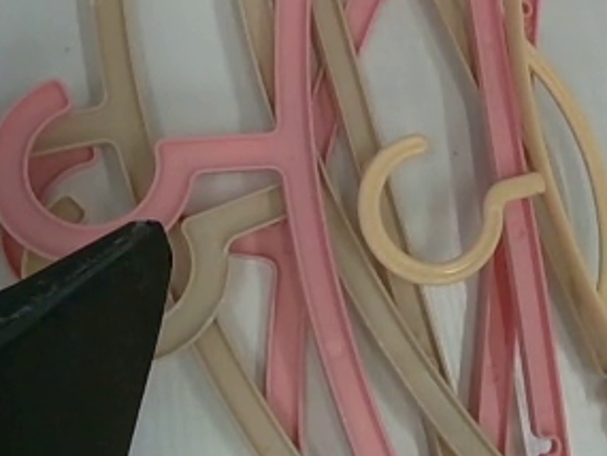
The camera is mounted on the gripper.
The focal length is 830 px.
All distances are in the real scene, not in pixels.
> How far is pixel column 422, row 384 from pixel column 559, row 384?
approximately 6.1 cm
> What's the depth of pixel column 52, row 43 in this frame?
approximately 37.0 cm
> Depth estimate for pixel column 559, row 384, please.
approximately 36.8 cm
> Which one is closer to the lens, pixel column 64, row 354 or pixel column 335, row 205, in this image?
pixel column 64, row 354
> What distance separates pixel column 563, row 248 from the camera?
approximately 37.6 cm
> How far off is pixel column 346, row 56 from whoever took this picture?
approximately 38.6 cm
